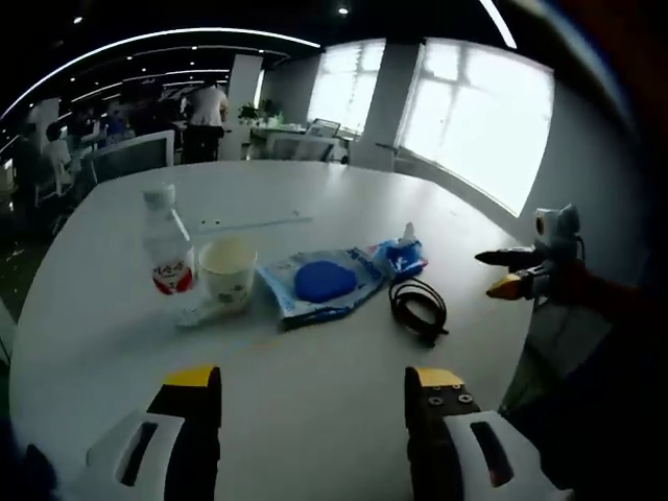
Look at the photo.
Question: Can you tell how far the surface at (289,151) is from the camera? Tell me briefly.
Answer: Seen from the camera, the surface at (289,151) lies at a depth of 106 cm.

